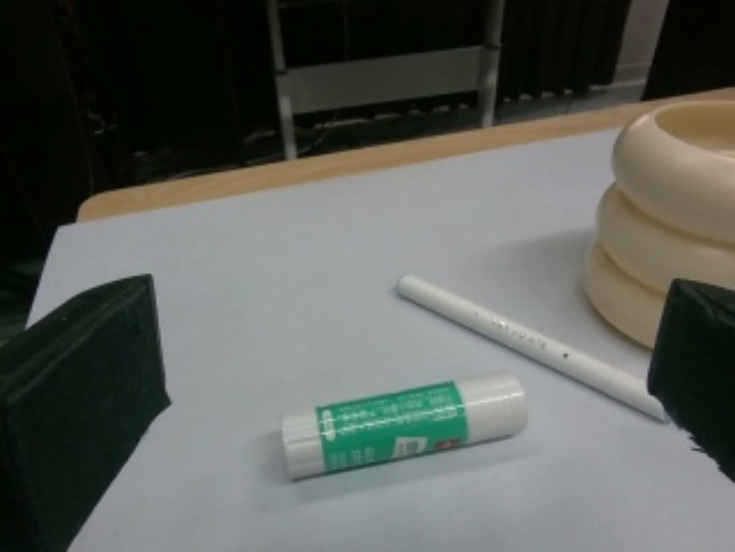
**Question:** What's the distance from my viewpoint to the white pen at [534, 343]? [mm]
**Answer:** 240 mm.

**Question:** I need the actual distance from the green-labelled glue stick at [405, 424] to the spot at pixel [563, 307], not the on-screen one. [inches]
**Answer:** 5.2 in.

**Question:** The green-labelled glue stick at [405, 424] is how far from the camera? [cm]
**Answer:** 19.1 cm.

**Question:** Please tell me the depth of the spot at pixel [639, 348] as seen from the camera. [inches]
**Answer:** 9.8 in.

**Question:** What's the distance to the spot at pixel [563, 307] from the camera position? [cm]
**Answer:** 27.6 cm.

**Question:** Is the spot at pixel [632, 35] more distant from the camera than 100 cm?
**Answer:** Yes.

